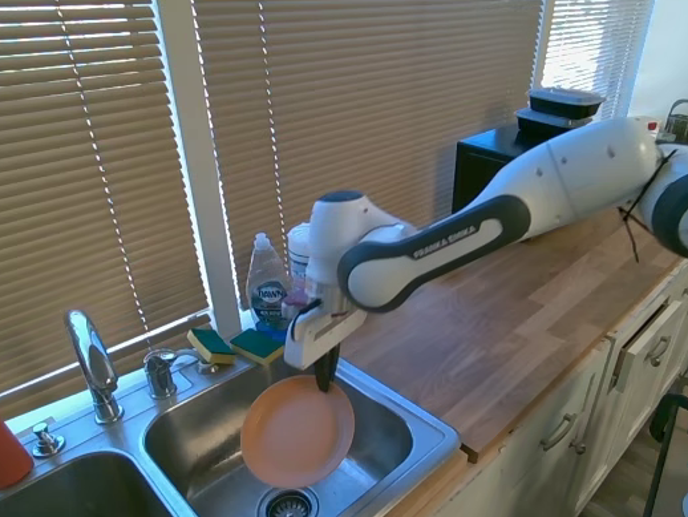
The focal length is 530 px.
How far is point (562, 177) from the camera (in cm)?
64.7
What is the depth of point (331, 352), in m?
0.894
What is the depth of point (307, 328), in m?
0.791
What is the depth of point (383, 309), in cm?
71.8
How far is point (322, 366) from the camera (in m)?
0.907
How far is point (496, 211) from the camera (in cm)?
64.7
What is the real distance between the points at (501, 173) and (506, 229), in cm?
8.6
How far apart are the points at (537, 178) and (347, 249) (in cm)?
28.0
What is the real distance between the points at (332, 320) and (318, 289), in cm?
6.4
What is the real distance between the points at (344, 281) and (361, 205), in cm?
12.2
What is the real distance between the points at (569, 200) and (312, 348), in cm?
41.9
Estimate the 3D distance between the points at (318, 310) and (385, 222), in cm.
17.1
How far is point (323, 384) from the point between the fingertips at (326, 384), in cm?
1.0
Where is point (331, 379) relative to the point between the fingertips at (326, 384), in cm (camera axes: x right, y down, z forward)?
1.0, -1.1, -1.2
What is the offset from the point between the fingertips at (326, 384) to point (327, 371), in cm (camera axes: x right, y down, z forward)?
0.4, -2.9, -3.3
